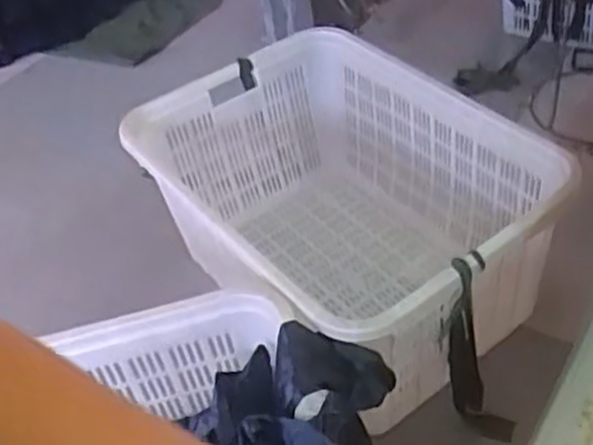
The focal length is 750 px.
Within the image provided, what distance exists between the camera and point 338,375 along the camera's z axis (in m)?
1.060

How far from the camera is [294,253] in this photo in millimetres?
1861

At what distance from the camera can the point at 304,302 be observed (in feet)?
3.880

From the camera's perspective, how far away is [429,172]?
70.97 inches

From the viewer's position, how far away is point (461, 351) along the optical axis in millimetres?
1471

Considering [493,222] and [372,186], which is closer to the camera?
[493,222]

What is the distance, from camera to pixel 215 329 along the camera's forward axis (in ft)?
4.059

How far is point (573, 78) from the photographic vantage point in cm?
256.6

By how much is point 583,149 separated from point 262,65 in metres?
1.077

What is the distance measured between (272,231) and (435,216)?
0.411 m

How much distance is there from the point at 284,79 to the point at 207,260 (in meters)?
0.471

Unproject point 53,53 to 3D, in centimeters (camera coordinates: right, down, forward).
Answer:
(-76.3, -53.5, 248.2)

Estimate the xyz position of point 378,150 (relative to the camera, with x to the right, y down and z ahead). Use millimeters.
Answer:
(208, -181, 1880)

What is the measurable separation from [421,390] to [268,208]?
2.184 ft

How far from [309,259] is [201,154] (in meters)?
0.366

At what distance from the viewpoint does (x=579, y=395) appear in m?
0.518

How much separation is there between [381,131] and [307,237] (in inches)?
12.71

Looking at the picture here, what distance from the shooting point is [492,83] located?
8.307ft

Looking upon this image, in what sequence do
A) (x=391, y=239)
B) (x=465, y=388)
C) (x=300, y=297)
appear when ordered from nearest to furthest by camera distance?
1. (x=300, y=297)
2. (x=465, y=388)
3. (x=391, y=239)

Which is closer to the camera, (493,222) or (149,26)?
(493,222)

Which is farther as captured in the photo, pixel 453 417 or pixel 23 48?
pixel 23 48

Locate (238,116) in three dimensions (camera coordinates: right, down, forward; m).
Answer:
(-0.133, -0.249, 1.788)

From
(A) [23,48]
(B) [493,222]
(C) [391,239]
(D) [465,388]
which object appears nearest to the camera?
(D) [465,388]
